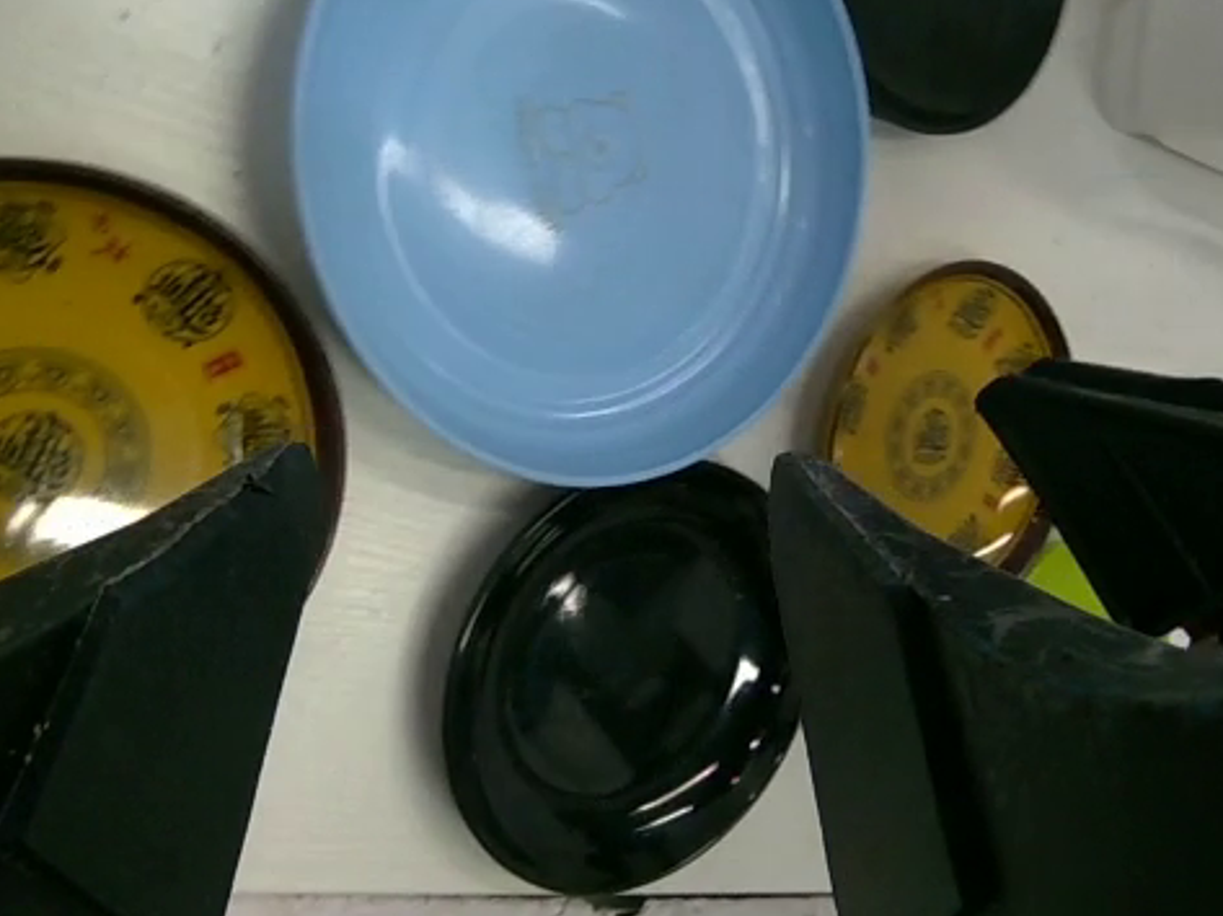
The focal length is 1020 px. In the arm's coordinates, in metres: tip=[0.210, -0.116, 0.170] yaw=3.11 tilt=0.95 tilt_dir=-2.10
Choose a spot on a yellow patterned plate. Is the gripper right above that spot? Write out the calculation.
Yellow patterned plate: at (21, 353)
Spot straight below the gripper: (256, 377)
Offset right in the picture ~ -0.055 m
Offset up in the picture ~ 0.008 m
Picture right, in the arm's axes = (cos(yaw), sin(yaw)) = (cos(3.11), sin(3.11)) = (-1.000, 0.032)
Picture up, in the arm's axes = (-sin(yaw), cos(yaw)) = (-0.032, -1.000)
Move = offset right * picture right + offset up * picture up = -0.055 * (-1.000, 0.032) + 0.008 * (-0.032, -1.000) = (0.055, -0.010) m
Goal = tip + move = (0.210, -0.116) + (0.055, -0.010) = (0.265, -0.126) m
Length of the move = sqrt(0.055**2 + (-0.010)**2) = 0.056 m
Lined up (within 0.02 m)? 0.056 >= 0.02, so no
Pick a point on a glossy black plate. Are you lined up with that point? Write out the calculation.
Glossy black plate: at (621, 702)
Spot straight below the gripper: (256, 377)
Offset right in the picture ~ 0.123 m
Offset up in the picture ~ -0.121 m
Picture right, in the arm's axes = (cos(yaw), sin(yaw)) = (cos(3.11), sin(3.11)) = (-1.000, 0.032)
Picture up, in the arm's axes = (-sin(yaw), cos(yaw)) = (-0.032, -1.000)
Move = offset right * picture right + offset up * picture up = 0.123 * (-1.000, 0.032) + (-0.121) * (-0.032, -1.000) = (-0.119, 0.125) m
Goal = tip + move = (0.210, -0.116) + (-0.119, 0.125) = (0.091, 0.009) m
Length of the move = sqrt((-0.119)**2 + 0.125**2) = 0.173 m
Lined up (within 0.02 m)? 0.173 >= 0.02, so no
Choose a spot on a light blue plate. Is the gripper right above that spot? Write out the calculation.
Light blue plate: at (585, 120)
Spot straight below the gripper: (256, 377)
Offset right in the picture ~ 0.106 m
Offset up in the picture ~ 0.076 m
Picture right, in the arm's axes = (cos(yaw), sin(yaw)) = (cos(3.11), sin(3.11)) = (-1.000, 0.032)
Picture up, in the arm's axes = (-sin(yaw), cos(yaw)) = (-0.032, -1.000)
Move = offset right * picture right + offset up * picture up = 0.106 * (-1.000, 0.032) + 0.076 * (-0.032, -1.000) = (-0.108, -0.073) m
Goal = tip + move = (0.210, -0.116) + (-0.108, -0.073) = (0.102, -0.189) m
Length of the move = sqrt((-0.108)**2 + (-0.073)**2) = 0.130 m
Lined up (within 0.02 m)? 0.130 >= 0.02, so no
